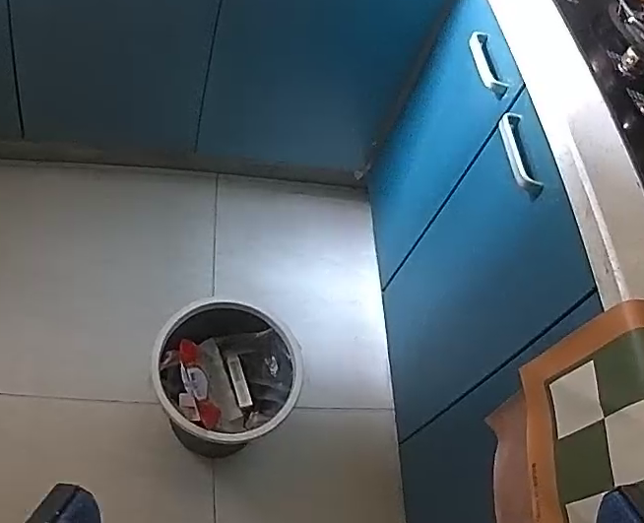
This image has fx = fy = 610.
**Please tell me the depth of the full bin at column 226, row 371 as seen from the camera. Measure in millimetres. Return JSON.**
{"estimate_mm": 1066}

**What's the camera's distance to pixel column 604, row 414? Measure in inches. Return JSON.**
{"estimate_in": 21.5}

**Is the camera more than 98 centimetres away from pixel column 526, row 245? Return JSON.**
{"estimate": false}

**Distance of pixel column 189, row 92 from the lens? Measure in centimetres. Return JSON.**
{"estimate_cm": 119.2}

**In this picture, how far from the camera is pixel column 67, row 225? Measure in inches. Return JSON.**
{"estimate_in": 51.0}

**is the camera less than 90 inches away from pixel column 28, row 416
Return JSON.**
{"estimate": true}

